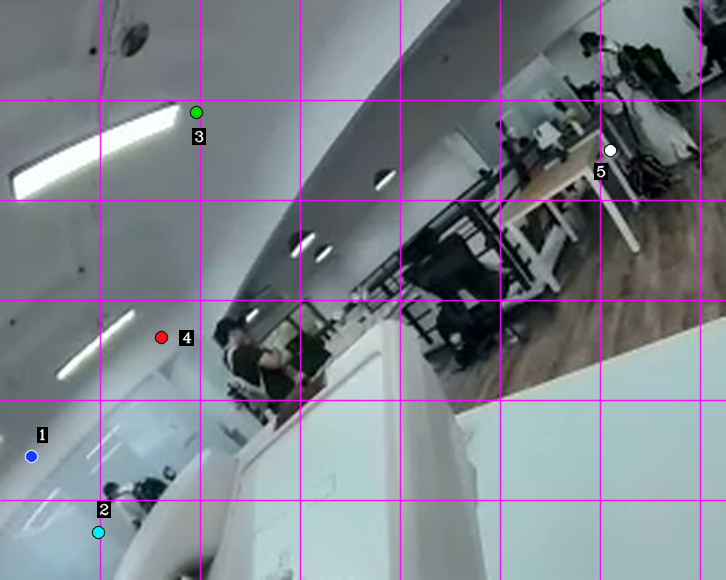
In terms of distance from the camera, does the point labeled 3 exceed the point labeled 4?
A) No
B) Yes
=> A)
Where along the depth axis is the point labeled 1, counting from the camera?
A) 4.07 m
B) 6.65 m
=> A)
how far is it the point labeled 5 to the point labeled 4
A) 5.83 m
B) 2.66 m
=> A)
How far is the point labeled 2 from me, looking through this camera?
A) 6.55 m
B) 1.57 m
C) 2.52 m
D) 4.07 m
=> D)
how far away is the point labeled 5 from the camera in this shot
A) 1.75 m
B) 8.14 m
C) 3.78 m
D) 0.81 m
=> C)
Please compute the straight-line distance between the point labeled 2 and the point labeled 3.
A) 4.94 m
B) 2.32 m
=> A)
